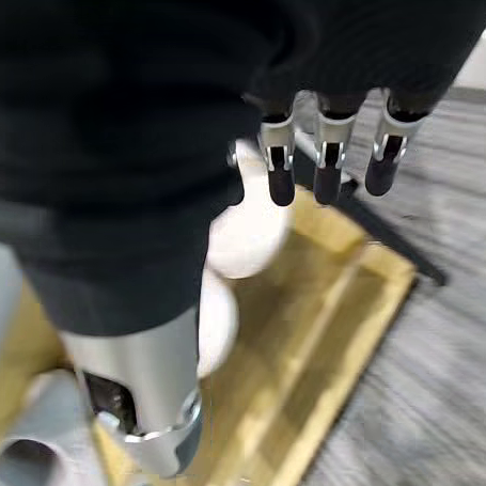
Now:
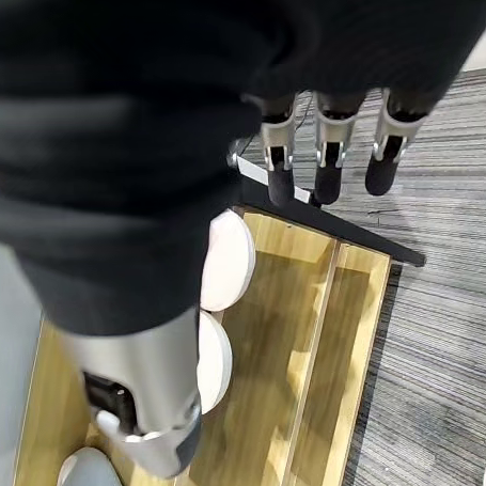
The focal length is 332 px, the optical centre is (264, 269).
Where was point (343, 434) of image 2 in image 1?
[314, 427]
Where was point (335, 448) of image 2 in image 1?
[303, 438]
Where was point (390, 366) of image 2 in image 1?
[381, 374]
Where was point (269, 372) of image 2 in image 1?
[265, 346]
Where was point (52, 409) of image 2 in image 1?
[38, 325]
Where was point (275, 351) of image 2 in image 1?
[272, 330]
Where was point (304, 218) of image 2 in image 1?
[347, 200]
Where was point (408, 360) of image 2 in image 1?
[401, 374]
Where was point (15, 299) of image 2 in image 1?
hidden
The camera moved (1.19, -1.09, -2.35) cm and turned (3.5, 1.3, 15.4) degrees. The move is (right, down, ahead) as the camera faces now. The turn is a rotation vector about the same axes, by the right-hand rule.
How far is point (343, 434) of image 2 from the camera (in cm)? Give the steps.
Same point in image 1: (314, 427)
Lens distortion: small
With the camera's turn undone = (314, 427) rotated by (-3.5, -1.3, -15.4) degrees = (352, 433)
Disparity in x = 352 - 343 = 9 px, too small to triangulate
Depth ≈ 60.5 cm
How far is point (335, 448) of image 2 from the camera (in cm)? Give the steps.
Same point in image 1: (303, 438)
Lens distortion: small
With the camera's turn undone = (303, 438) rotated by (-3.5, -1.3, -15.4) degrees = (344, 447)
Disparity in x = 344 - 335 = 9 px, too small to triangulate
Depth ≈ 60.8 cm
